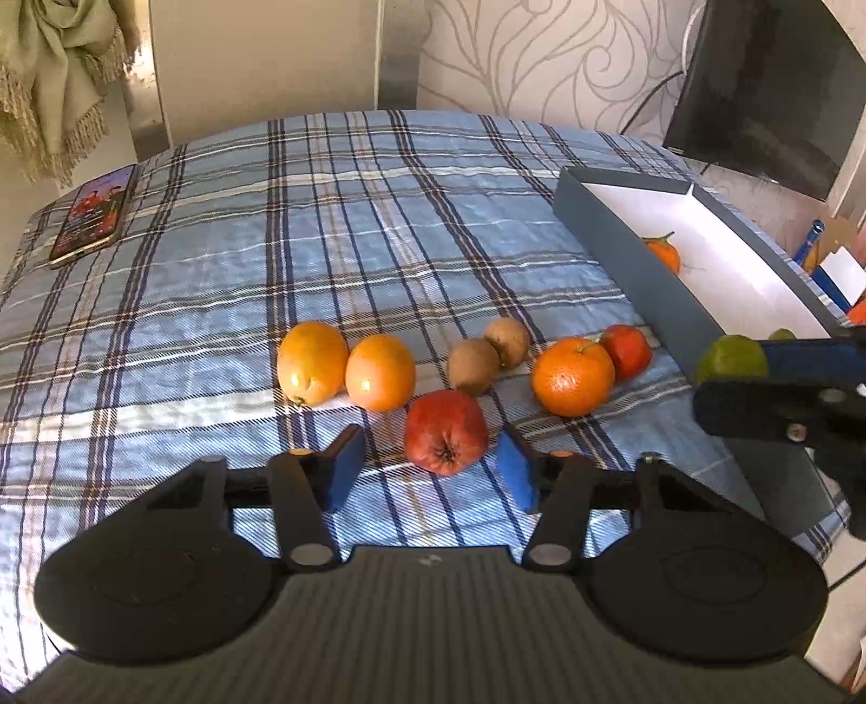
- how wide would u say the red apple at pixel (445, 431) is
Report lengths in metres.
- 0.03 metres
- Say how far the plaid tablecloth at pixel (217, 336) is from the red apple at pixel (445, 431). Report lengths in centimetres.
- 14 centimetres
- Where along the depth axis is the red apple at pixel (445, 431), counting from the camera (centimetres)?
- 14 centimetres
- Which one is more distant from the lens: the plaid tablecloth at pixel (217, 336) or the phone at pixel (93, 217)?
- the phone
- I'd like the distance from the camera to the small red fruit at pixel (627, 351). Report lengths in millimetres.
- 184 millimetres
